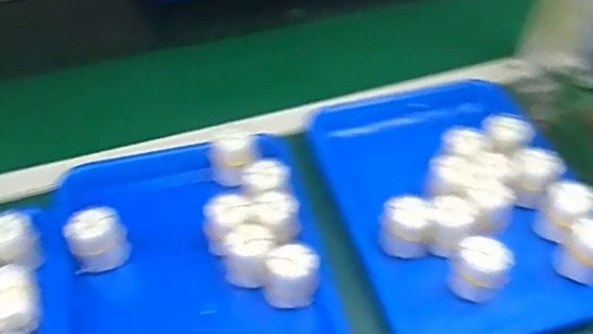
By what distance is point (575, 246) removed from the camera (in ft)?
1.892

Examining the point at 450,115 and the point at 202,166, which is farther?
the point at 450,115

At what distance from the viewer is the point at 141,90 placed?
106.0 cm

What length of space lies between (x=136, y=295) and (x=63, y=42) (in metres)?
0.763

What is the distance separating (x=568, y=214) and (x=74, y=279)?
0.491m

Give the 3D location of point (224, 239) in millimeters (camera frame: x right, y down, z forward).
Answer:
(-66, 67, 564)

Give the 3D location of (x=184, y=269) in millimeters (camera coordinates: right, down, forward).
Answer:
(-116, 106, 631)

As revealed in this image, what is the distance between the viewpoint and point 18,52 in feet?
3.847

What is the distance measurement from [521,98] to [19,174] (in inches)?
24.78

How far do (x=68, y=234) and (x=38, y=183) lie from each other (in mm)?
163

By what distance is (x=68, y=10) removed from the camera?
1.122 meters

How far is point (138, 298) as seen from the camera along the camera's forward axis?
611mm

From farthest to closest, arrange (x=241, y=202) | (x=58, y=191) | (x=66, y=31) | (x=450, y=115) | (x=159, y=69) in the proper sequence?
(x=66, y=31) > (x=159, y=69) > (x=450, y=115) > (x=58, y=191) > (x=241, y=202)

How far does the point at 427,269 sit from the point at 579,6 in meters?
0.371

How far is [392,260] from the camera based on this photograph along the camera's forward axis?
0.620m

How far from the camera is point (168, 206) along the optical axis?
0.664 metres

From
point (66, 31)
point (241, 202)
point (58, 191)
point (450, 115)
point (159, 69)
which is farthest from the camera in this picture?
point (66, 31)

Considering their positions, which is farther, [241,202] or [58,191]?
[58,191]

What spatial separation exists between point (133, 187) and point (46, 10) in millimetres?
588

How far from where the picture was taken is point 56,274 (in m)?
0.593

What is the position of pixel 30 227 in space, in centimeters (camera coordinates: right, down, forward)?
(-25.7, 5.8, 58.8)

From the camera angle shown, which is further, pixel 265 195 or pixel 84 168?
pixel 84 168

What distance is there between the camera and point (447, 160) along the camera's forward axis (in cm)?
62.4
